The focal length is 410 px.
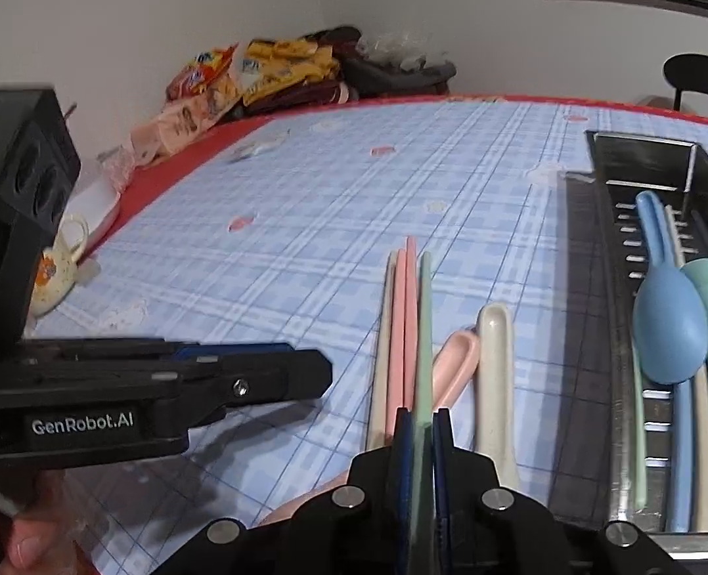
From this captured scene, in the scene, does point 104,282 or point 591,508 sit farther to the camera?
point 104,282

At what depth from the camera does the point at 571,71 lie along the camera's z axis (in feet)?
3.129

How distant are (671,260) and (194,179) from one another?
1.795 ft

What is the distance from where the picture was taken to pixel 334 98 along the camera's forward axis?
86.7 cm

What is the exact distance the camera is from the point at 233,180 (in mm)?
461

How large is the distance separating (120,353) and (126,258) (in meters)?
0.284

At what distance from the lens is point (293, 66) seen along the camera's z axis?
924 mm

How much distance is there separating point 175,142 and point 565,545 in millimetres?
867

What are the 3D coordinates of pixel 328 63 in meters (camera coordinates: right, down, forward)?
(-0.085, -0.578, 0.932)

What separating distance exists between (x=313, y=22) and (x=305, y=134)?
94.8 cm

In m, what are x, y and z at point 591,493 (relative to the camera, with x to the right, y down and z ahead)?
(0.081, 0.072, 0.109)

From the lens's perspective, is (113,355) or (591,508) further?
(113,355)

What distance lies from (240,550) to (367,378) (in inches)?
4.81

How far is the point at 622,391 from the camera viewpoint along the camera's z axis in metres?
0.097

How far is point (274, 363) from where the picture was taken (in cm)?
13.3

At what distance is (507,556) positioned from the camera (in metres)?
0.060

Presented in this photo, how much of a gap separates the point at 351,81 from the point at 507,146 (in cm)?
76.3

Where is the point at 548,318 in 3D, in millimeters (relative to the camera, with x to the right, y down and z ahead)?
(93, 14, 178)

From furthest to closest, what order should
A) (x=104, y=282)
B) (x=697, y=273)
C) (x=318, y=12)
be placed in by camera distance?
(x=318, y=12), (x=104, y=282), (x=697, y=273)

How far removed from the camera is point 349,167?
39.0 cm

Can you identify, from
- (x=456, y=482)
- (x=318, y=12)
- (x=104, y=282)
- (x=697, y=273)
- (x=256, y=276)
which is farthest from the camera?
(x=318, y=12)

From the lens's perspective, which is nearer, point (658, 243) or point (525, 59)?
point (658, 243)

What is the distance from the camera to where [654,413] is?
0.122 metres
